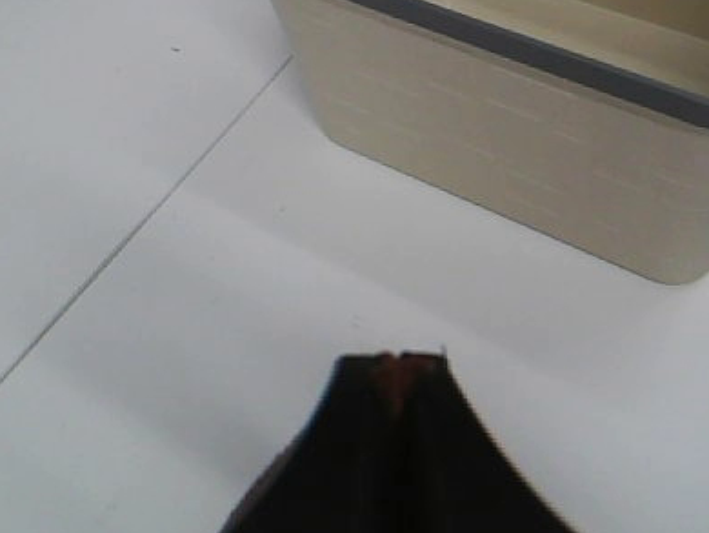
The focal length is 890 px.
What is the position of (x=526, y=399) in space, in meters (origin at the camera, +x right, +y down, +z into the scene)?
(0.110, 0.084, 0.580)

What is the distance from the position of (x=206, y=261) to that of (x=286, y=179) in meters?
0.088

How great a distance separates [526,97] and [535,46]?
4.8 centimetres

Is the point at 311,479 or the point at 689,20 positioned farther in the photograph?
the point at 689,20

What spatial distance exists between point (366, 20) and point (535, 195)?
0.167 metres

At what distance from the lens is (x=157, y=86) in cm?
75.7

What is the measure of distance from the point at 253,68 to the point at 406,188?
0.185 m

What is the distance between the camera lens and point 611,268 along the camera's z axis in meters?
0.614

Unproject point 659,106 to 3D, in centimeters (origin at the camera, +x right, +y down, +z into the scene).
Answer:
(15.2, -8.0, 43.9)

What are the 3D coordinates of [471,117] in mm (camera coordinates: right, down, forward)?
(73, -92, 548)

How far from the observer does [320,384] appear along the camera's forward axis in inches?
23.85

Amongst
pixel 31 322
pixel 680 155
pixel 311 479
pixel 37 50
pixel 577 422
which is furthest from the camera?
pixel 37 50

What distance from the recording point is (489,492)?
0.085 meters

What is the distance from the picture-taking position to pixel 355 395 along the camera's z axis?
105 millimetres

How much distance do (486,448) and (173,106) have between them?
68.6 cm

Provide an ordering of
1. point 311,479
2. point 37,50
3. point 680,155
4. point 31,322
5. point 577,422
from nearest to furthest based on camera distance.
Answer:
1. point 311,479
2. point 680,155
3. point 577,422
4. point 31,322
5. point 37,50

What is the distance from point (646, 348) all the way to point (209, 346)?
0.293m

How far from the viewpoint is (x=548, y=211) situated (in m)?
0.602

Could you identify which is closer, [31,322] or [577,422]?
[577,422]

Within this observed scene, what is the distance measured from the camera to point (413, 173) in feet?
2.192

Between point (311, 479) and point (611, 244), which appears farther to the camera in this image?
point (611, 244)

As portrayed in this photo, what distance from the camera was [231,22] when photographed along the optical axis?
781 mm

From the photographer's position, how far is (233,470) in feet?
1.927
